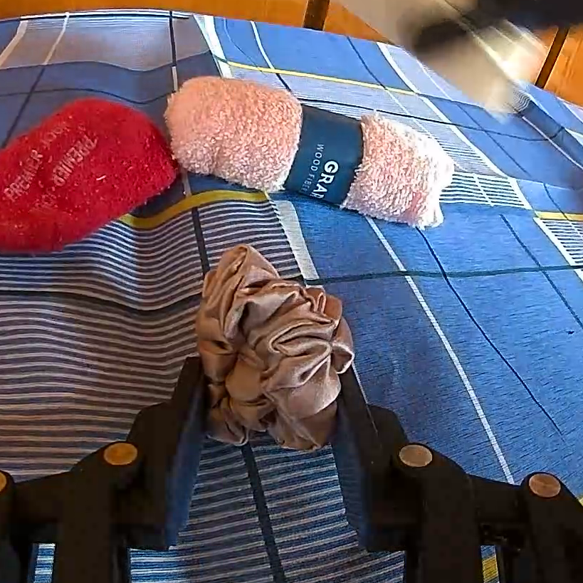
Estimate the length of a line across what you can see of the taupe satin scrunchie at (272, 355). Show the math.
True size ≈ 3.9 cm
Edge pixels: (198, 340), (354, 356)
Apparent size = √((354 − 198)² + (356 − 340)²) = 157 px
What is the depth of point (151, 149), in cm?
16.5
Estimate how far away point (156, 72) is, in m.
0.27
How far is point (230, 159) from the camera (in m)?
0.17
